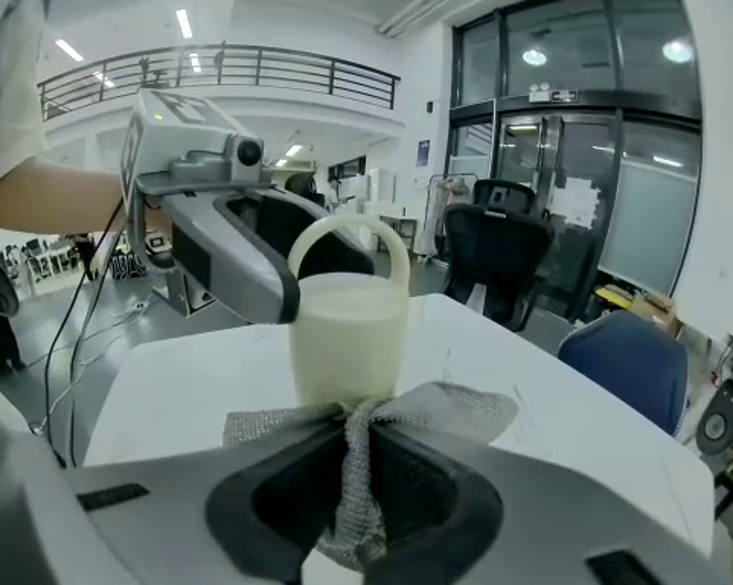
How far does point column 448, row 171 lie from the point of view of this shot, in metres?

3.55

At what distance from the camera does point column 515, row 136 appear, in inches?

98

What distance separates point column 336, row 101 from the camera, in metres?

3.22

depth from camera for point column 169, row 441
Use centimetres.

17

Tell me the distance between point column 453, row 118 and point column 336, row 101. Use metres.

1.93

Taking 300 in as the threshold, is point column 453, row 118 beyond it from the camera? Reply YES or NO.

NO

